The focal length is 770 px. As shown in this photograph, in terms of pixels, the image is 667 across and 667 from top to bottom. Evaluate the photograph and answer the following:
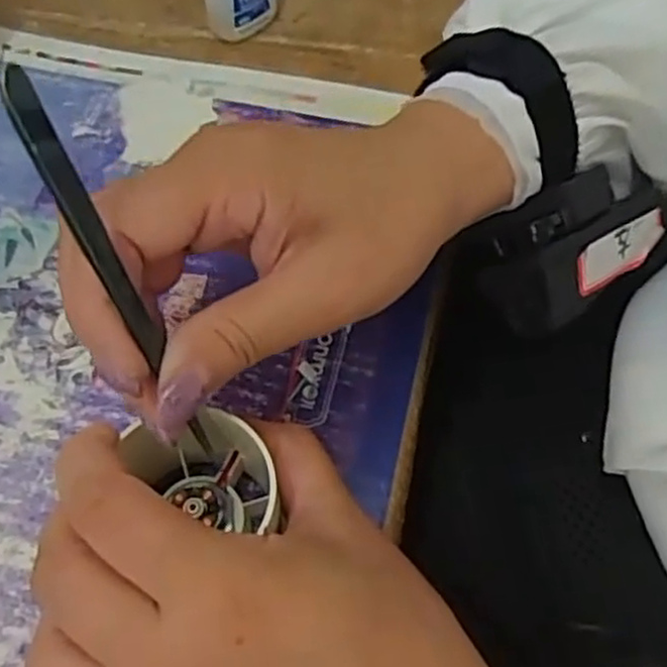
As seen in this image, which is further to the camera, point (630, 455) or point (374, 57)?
point (374, 57)

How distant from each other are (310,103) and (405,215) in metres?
0.154

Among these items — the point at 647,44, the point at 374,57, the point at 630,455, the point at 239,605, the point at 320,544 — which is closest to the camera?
the point at 239,605

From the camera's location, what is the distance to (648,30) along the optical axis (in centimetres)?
27.9

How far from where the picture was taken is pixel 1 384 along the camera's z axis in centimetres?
27.5

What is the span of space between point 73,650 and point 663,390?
185mm

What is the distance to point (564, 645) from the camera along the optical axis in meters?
0.246

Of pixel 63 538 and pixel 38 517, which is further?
pixel 38 517

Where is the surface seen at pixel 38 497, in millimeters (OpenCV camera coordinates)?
(-101, 56, 257)

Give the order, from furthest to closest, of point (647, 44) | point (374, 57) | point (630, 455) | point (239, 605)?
point (374, 57)
point (647, 44)
point (630, 455)
point (239, 605)

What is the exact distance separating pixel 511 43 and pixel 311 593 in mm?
194

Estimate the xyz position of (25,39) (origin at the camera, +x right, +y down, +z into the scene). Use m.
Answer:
(-0.150, -0.143, 0.366)

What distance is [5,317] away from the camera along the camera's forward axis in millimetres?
290

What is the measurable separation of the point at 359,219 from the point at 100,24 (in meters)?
0.240

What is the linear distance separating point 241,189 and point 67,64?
21.6 centimetres

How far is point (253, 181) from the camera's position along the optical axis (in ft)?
0.642

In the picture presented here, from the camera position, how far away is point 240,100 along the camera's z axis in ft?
1.143

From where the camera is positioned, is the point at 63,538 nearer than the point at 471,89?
Yes

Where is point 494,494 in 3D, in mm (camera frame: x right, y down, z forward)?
(64, 65, 312)

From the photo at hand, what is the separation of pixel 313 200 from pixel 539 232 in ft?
0.314

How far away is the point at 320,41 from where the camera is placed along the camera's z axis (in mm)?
367

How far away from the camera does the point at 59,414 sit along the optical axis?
0.271 m

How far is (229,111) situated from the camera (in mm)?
346
